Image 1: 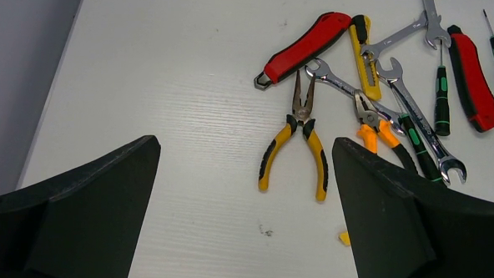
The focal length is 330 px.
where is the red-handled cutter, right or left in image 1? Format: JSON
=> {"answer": "right"}
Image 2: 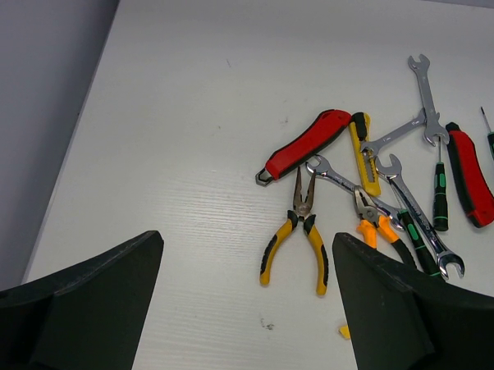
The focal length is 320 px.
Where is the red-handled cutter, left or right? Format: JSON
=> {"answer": "right"}
